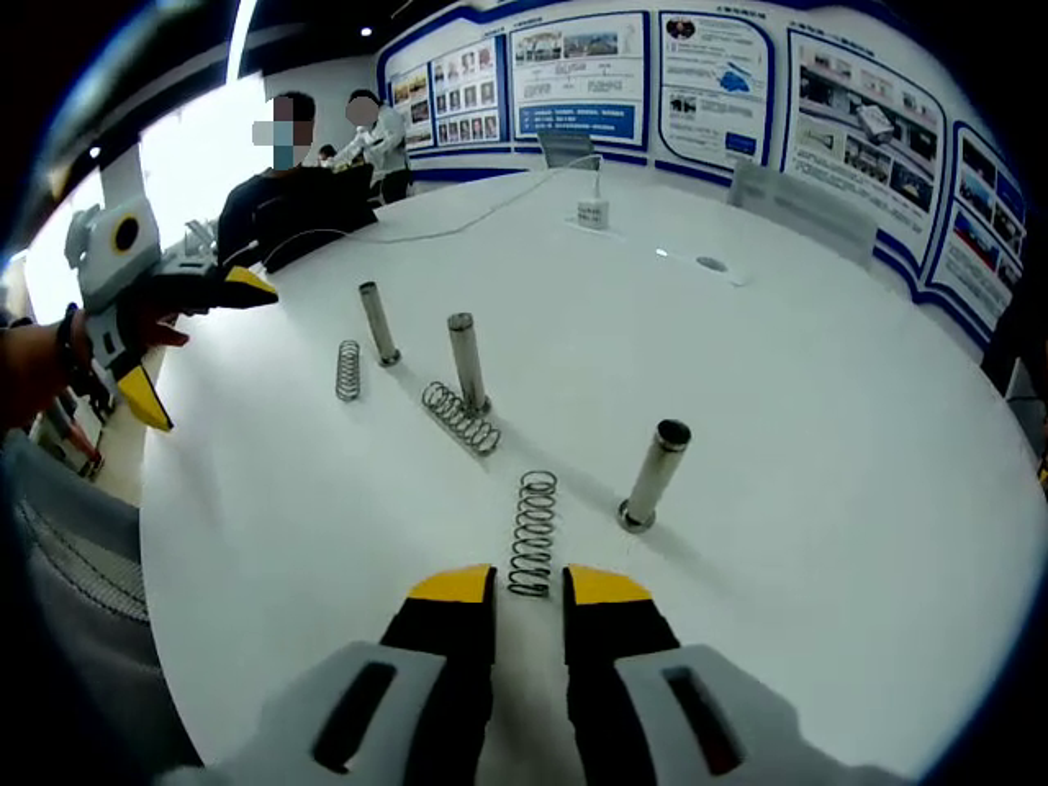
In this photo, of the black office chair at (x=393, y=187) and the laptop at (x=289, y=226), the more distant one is the black office chair.
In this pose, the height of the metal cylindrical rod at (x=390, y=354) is 56 mm.
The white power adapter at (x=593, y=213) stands 41 mm high.
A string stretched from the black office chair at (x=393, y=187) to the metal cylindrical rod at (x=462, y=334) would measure 2456 mm.
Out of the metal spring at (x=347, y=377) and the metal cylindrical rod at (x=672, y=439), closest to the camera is the metal cylindrical rod.
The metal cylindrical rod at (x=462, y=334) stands 58 mm high.
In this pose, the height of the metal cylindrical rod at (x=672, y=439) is 58 mm.
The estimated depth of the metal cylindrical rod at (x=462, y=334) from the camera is 147 mm.
